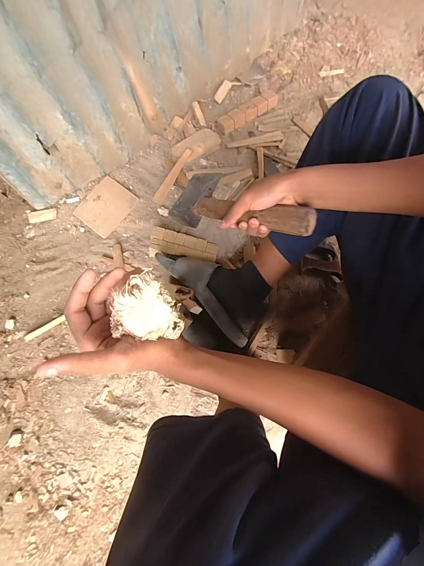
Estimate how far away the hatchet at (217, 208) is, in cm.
43.0
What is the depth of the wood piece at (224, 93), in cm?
81.8
